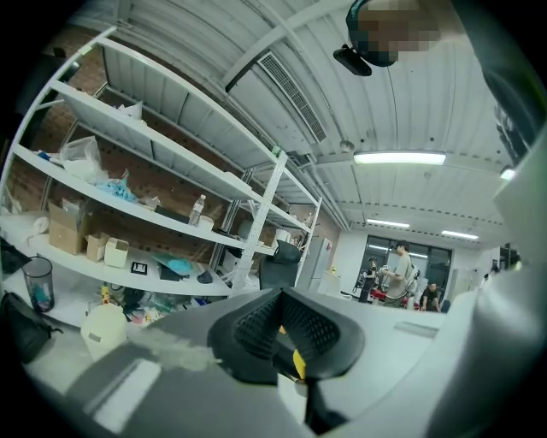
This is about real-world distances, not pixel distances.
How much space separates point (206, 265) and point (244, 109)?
193.7 cm

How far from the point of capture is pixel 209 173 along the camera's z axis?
74.0cm

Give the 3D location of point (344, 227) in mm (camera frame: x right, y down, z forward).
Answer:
(2310, 183, 4089)

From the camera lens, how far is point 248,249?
1.039 m

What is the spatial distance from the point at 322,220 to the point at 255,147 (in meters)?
2.817

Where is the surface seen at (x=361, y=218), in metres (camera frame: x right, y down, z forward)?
(2.780, -0.104, 3.728)

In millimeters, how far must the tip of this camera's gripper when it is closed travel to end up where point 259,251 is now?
1057

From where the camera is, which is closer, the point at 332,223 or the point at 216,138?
the point at 216,138

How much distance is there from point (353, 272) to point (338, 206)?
2.442m

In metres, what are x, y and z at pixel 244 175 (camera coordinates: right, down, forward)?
(-0.388, -0.572, 1.526)

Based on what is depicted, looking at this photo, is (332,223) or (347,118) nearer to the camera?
(347,118)

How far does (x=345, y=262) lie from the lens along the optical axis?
414.1 centimetres

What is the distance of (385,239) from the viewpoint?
11.957ft

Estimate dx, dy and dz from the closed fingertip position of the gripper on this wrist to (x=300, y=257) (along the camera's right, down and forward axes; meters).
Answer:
(0.204, 0.262, 0.978)

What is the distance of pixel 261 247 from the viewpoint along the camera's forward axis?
1157 millimetres

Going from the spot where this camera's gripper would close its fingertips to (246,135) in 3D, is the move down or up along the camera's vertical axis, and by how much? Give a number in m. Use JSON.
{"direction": "up", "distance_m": 0.716}

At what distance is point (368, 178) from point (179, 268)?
2.989 m

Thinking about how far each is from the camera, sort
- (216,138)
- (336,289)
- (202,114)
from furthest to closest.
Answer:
(336,289), (216,138), (202,114)

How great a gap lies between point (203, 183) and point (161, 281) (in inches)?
36.31

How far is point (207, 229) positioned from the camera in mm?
803

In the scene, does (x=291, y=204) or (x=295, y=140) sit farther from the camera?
(x=291, y=204)

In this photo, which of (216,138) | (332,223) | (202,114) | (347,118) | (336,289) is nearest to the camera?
(202,114)

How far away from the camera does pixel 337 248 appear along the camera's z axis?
444.4 cm

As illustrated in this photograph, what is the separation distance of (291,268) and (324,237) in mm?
2823

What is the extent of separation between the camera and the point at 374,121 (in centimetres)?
109.6

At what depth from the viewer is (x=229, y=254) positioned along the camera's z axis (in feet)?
4.635

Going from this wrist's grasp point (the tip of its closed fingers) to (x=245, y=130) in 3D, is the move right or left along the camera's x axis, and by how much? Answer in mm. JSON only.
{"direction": "left", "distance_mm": 240}
